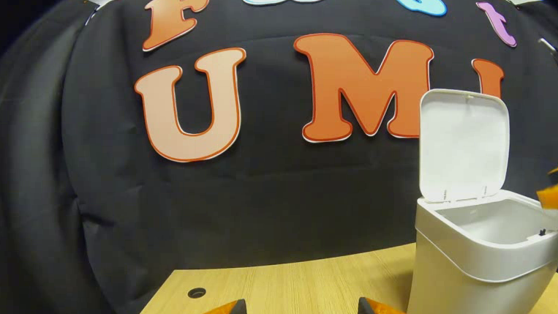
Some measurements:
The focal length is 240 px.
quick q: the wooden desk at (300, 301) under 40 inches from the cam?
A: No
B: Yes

B: Yes

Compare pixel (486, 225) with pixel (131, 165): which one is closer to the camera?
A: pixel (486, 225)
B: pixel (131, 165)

A: pixel (486, 225)

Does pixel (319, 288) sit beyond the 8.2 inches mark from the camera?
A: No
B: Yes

B: Yes

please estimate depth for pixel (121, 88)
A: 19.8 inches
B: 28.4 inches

A: 19.8 inches

